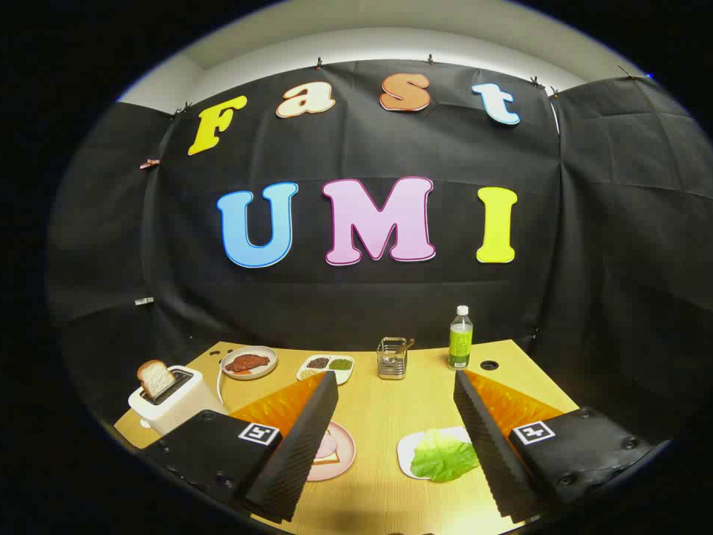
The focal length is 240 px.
> Point to the pink plate, then give the depth in inches. Not visible? Then just say "can't see it".
344,453, 13.0 in
> how far away is the white tray at 410,451 from the camera in this shot
Give it in inches. Just the number. Not visible? Then just say "can't see it".
12.7
> Find the worktop and give the pixel. Not visible? Then just say "can't see it".
379,416
